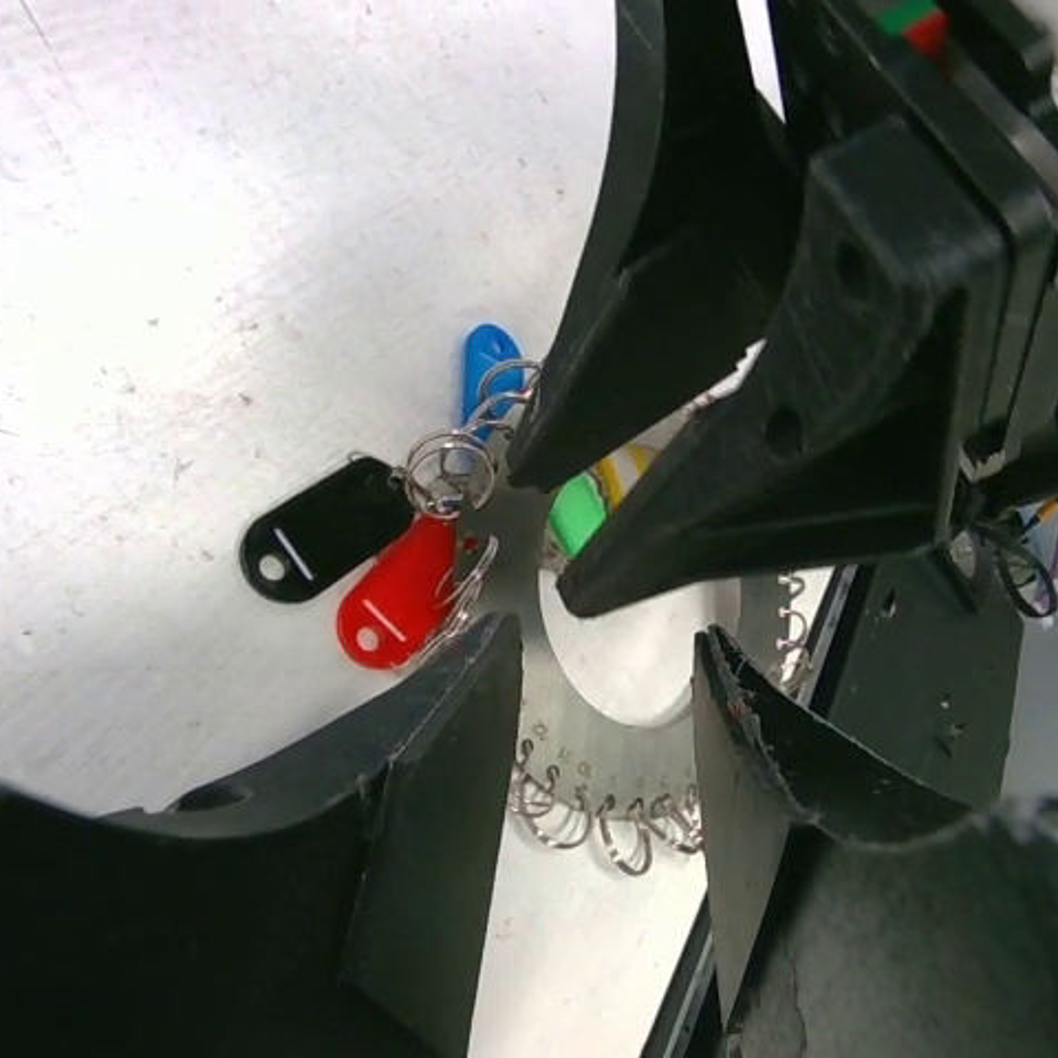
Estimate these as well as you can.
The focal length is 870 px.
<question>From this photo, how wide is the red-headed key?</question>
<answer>22 millimetres</answer>
